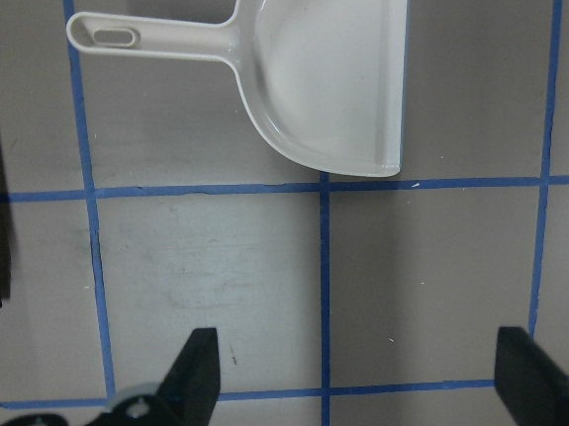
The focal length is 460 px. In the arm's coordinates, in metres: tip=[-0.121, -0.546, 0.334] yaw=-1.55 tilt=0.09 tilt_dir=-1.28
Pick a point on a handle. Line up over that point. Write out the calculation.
Handle: at (97, 33)
Going straight down, the gripper lands at: (315, 200)
Error right in the picture ≈ -0.170 m
Error up in the picture ≈ 0.149 m
Picture right, in the arm's axes = (cos(yaw), sin(yaw)) = (cos(-1.55), sin(-1.55)) = (0.021, -1.000)
Picture up, in the arm's axes = (-sin(yaw), cos(yaw)) = (1.000, 0.021)
Move = error right · picture right + error up · picture up = -0.170 · (0.021, -1.000) + 0.149 · (1.000, 0.021) = (0.145, 0.173) m
New position = tip + move = (-0.121, -0.546) + (0.145, 0.173) = (0.024, -0.373) m
Distance to move = √(0.145² + 0.173²) = 0.226 m
Lined up already (within 0.02 m)? 0.226 ≥ 0.02, so no
